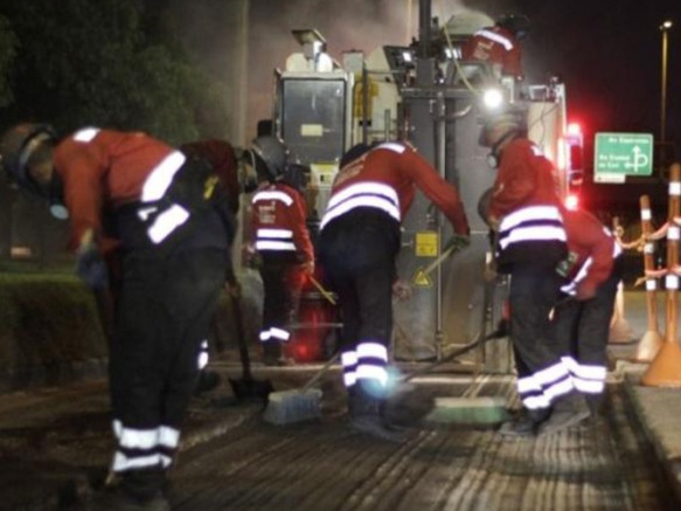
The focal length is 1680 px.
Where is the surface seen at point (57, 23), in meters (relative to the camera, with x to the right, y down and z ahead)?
(-6.12, -5.02, 36.73)

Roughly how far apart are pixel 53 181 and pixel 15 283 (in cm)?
644

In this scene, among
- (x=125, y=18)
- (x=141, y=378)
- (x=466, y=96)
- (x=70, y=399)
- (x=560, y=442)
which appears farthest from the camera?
(x=125, y=18)

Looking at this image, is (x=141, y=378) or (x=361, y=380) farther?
(x=361, y=380)

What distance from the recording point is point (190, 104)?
147ft

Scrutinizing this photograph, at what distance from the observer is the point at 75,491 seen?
7904mm

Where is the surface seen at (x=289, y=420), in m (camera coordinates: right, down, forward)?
(-0.33, 1.05, 10.78)

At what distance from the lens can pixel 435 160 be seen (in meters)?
15.2

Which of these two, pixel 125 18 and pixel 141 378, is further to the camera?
pixel 125 18

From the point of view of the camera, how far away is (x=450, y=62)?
1556cm

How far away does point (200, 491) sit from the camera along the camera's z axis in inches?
316

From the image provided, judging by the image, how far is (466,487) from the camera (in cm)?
821

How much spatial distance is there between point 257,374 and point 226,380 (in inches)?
27.1

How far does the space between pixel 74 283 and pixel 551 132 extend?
15.5ft

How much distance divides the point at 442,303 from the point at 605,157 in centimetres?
2760

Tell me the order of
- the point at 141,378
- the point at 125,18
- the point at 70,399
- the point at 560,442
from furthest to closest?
the point at 125,18 > the point at 70,399 > the point at 560,442 > the point at 141,378

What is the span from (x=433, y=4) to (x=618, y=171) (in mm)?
24401

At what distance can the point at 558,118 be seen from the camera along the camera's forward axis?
16.1 m

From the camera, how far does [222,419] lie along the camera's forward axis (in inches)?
420

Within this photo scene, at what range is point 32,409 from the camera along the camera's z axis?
11.6 meters

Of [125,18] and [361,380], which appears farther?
[125,18]

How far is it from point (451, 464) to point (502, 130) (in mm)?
2529

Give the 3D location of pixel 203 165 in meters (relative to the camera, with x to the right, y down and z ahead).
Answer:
(-0.62, -0.41, 7.69)
